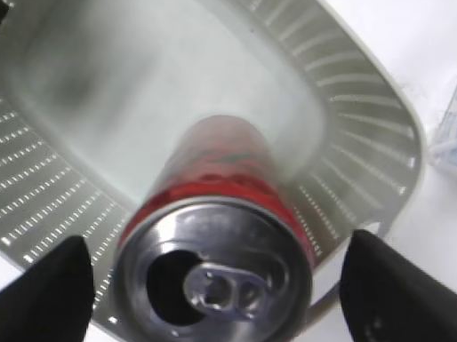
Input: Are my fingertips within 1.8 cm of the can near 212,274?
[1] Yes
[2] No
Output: [2]
